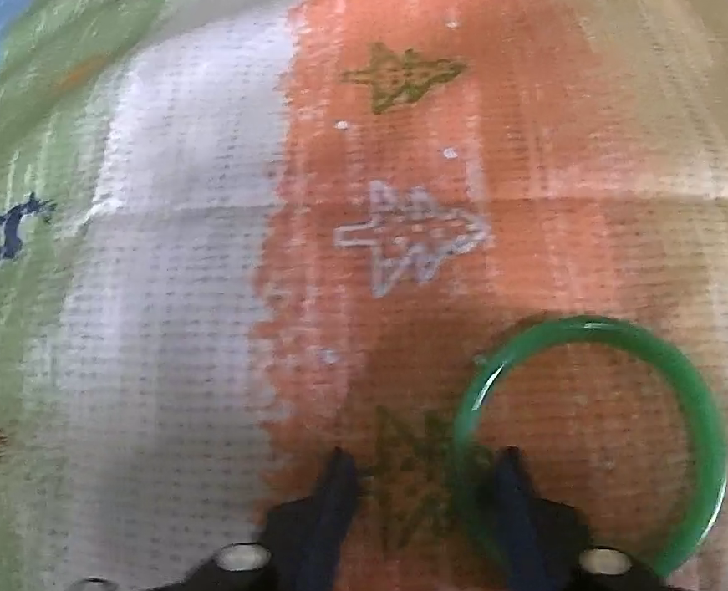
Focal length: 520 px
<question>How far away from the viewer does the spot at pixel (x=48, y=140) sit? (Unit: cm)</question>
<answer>about 17.1 cm</answer>
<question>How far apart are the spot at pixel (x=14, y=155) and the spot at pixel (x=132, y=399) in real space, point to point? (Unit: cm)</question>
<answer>about 12.8 cm</answer>
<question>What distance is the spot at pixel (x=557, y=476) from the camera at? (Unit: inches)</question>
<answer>about 4.4 in</answer>
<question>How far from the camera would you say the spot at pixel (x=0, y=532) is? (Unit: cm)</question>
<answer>about 11.2 cm</answer>
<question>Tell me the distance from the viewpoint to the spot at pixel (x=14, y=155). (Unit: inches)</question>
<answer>about 6.8 in</answer>
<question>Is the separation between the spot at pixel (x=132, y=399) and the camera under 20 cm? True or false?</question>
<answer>true</answer>
